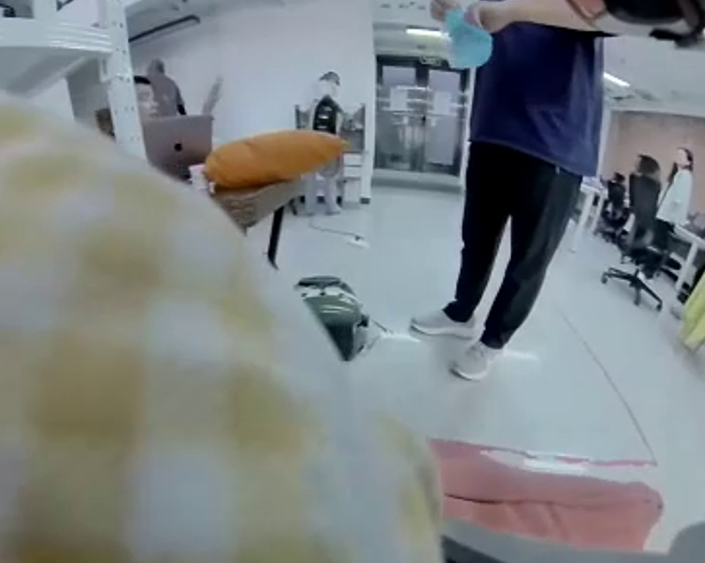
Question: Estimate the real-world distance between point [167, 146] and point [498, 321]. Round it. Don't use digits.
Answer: One hundred thirty-five centimetres

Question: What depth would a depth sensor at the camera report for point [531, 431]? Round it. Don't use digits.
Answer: Ninety-seven centimetres

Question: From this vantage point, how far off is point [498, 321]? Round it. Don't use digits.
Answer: One hundred sixteen centimetres

